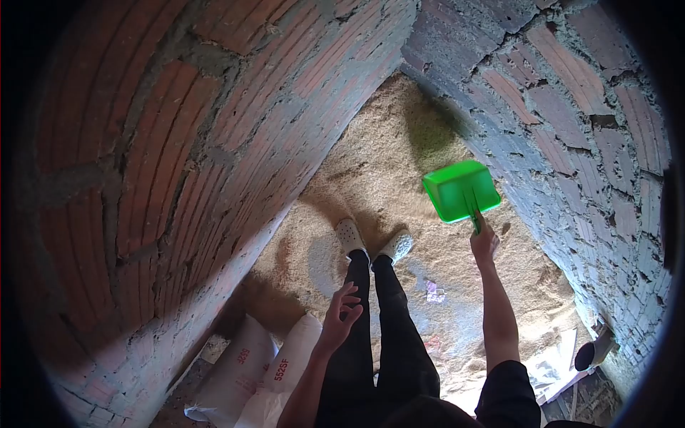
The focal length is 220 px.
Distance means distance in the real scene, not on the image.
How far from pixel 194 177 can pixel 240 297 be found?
60.27 inches

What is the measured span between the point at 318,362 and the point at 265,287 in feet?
3.59

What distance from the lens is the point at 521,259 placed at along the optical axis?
1077 mm

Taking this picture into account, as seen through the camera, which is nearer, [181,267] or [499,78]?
[181,267]

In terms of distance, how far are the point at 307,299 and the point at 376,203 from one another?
773mm

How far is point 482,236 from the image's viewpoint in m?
0.55

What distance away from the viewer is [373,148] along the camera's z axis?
0.80 m

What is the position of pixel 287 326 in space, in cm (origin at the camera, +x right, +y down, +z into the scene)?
(-40.6, 78.4, 142.2)

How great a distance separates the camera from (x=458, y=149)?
0.83 meters

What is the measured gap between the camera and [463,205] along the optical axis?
623 millimetres

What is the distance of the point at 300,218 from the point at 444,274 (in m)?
0.91

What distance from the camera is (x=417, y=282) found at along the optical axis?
1.23 meters

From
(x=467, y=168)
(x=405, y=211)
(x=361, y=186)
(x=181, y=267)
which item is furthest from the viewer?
(x=405, y=211)

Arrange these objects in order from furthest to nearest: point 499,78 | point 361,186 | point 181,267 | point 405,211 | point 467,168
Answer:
point 405,211, point 361,186, point 467,168, point 499,78, point 181,267

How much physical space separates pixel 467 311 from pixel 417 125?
127.8 centimetres

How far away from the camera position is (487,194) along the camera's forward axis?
0.60 metres

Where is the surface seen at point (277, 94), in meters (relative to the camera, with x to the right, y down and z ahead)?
(-0.073, -0.137, 0.205)

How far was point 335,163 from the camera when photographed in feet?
2.80

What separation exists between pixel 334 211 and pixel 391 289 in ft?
1.57

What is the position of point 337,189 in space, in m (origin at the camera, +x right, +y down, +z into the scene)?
(-0.026, -0.132, 0.979)

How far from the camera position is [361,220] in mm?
1147

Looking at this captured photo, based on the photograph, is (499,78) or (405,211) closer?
(499,78)
